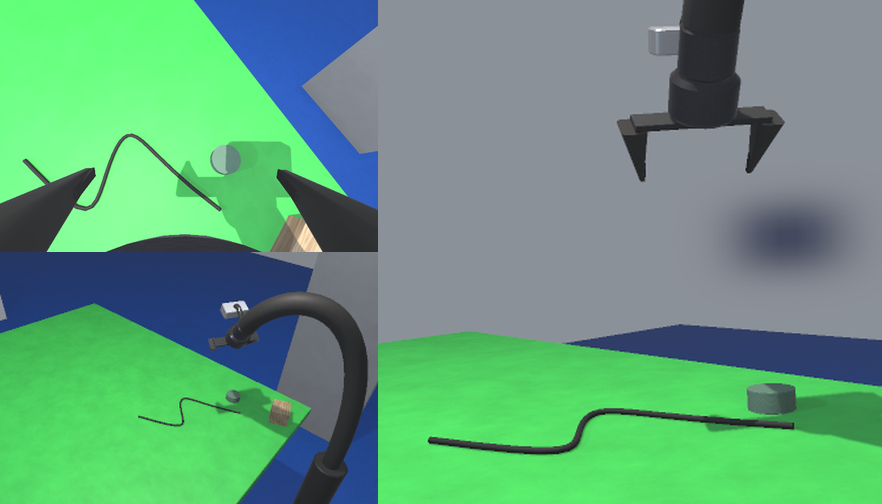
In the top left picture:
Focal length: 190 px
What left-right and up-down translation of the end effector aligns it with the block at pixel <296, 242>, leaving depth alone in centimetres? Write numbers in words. right: fifteen centimetres, down: eighteen centimetres
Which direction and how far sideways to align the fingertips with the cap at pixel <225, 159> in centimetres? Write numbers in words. right: six centimetres
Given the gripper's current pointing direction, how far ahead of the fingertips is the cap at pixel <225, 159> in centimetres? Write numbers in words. nineteen centimetres
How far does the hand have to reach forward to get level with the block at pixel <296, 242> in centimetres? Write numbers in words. eleven centimetres
